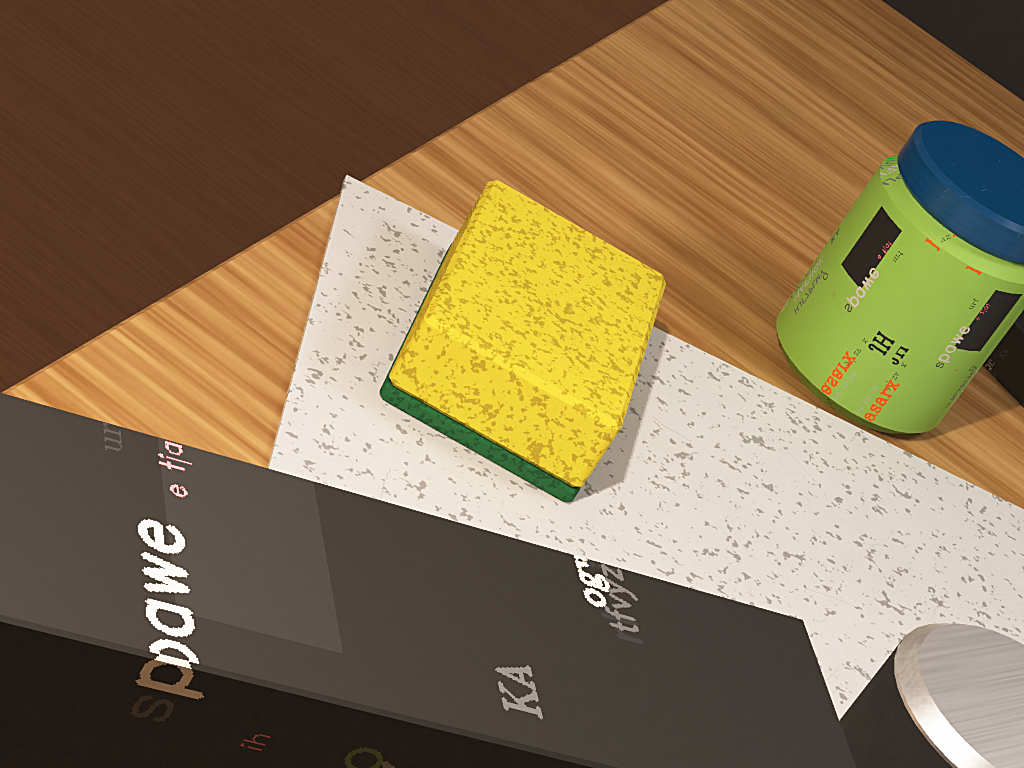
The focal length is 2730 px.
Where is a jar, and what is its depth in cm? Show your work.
Position in the image: (913, 282)
Opposite edges: (833, 409), (1011, 149)
Size in pixels = sqrt((1011 - 833)^2 + (409 - 149)^2) = 315 px
True size ≈ 11.6 cm
Distance from the camera = focal length * true size / size in pixels = 2730 * 11.6 / 315 = 100.5 cm
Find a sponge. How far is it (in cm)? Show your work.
Position in the image: (528, 342)
Opposite edges: (431, 284), (630, 397)
Size in pixels = sqrt((630 - 431)^2 + (397 - 284)^2) = 229 px
True size ≈ 7.3 cm
Distance from the camera = focal length * true size / size in pixels = 2730 * 7.3 / 229 = 87.0 cm
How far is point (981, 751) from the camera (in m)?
0.636
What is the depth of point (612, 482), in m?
0.888
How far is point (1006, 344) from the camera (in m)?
1.088
